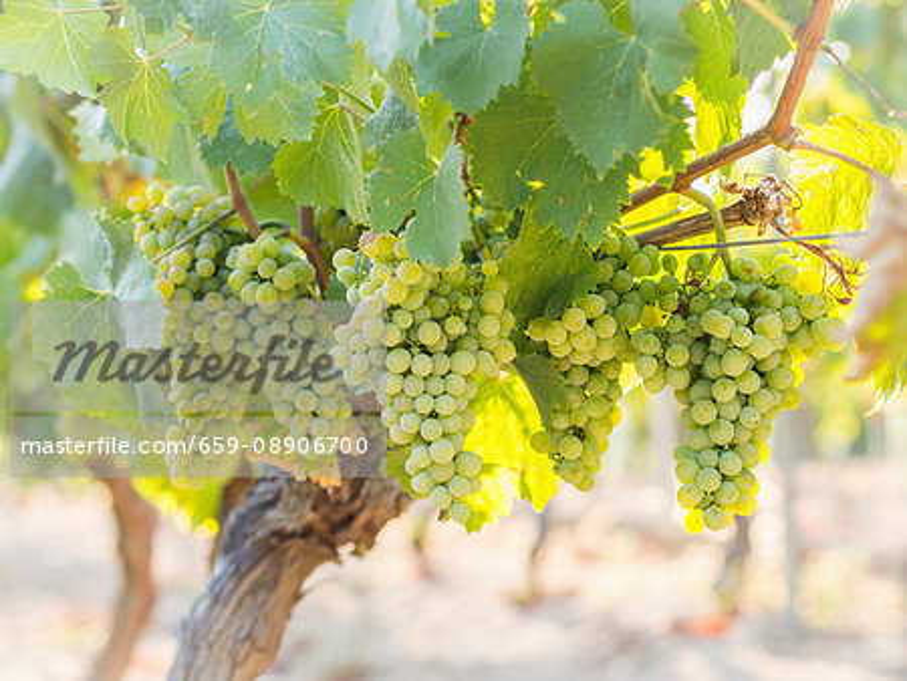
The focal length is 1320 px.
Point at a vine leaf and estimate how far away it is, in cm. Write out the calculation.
Position in the image: (101, 321)
Endpoints: (97, 416), (105, 220)
Span in pixels = √((105 - 97)² + (416 - 220)²) = 196 px
Physical span ≈ 12.9 cm
Distance from the camera = focal length × physical span / span in pixels = 1320 × 12.9 / 196 = 86.9 cm
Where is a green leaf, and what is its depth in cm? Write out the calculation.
Position in the image: (543, 166)
Endpoints: (478, 115), (611, 222)
Span in pixels = √((611 - 478)² + (222 - 115)²) = 171 px
Physical span ≈ 9.1 cm
Distance from the camera = focal length × physical span / span in pixels = 1320 × 9.1 / 171 = 70.2 cm
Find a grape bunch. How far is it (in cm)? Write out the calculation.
Position in the image: (232, 321)
Endpoints: (184, 188), (307, 464)
Span in pixels = √((307 - 184)² + (464 - 188)²) = 302 px
Physical span ≈ 18.5 cm
Distance from the camera = focal length × physical span / span in pixels = 1320 × 18.5 / 302 = 80.9 cm
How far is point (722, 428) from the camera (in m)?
0.700
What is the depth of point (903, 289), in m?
0.519
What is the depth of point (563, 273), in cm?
73.8
